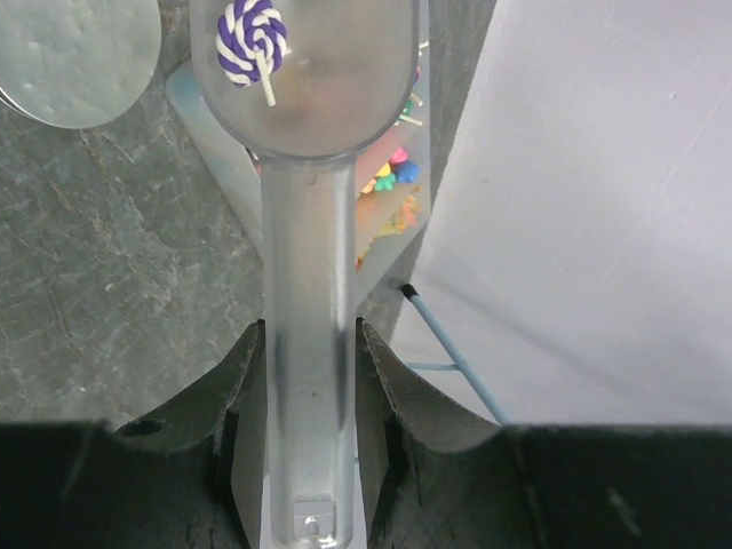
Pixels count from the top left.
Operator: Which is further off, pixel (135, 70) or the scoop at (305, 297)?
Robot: Pixel (135, 70).
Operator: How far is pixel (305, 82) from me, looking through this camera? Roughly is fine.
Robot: 115 millimetres.
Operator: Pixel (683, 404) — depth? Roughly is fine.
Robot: 657 millimetres.
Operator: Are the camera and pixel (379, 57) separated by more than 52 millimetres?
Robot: Yep.
